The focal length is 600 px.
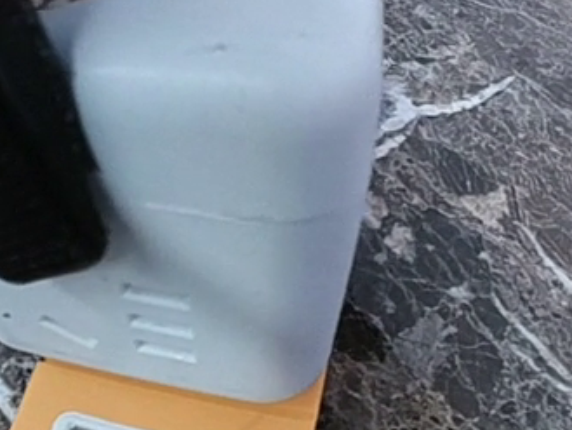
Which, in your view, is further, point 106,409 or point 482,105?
point 482,105

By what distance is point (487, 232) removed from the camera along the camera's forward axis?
0.153m

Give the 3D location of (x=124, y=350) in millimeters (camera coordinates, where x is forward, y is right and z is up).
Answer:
(77, -22, -18)

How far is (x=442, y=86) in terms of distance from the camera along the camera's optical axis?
188 millimetres

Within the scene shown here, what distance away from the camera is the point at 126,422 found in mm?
85

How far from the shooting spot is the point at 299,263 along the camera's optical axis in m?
0.060

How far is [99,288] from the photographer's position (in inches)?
2.61

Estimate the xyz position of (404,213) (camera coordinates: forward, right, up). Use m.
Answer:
(0.156, 0.031, 0.001)

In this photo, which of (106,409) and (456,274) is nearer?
(106,409)

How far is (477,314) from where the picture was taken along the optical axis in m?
0.138

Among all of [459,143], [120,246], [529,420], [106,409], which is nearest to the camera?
[120,246]

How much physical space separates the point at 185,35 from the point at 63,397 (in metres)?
0.064

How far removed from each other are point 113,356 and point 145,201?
34 millimetres

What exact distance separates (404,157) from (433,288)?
4.3cm

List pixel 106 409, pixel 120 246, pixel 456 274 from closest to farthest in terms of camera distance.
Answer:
pixel 120 246
pixel 106 409
pixel 456 274

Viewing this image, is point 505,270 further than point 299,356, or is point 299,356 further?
point 505,270

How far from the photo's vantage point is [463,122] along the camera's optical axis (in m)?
0.178

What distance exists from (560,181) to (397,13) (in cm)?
9.0

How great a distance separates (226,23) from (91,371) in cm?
6.3

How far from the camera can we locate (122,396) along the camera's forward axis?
8.7 centimetres

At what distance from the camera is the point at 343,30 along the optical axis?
0.049 metres

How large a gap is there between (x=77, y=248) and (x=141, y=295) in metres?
0.016

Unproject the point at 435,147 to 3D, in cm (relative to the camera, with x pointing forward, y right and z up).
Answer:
(17.1, 4.4, 2.0)
